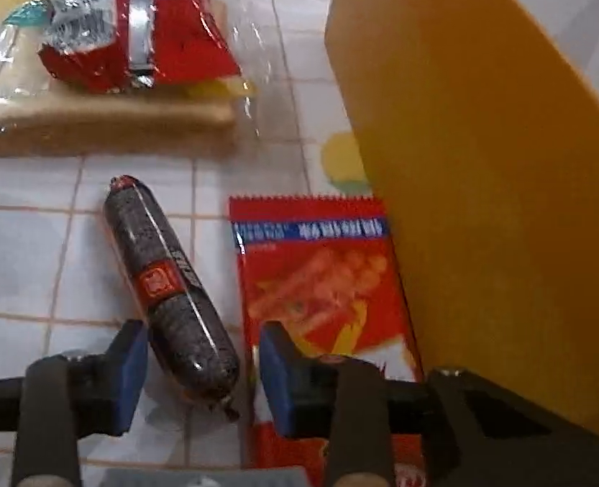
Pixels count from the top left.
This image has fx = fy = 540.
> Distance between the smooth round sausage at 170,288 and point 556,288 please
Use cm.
10.1 cm
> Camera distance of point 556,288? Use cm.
11.8 cm
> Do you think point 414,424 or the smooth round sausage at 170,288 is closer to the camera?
point 414,424
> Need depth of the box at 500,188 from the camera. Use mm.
140 mm
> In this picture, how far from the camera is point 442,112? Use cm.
17.0 cm
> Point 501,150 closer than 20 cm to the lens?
yes
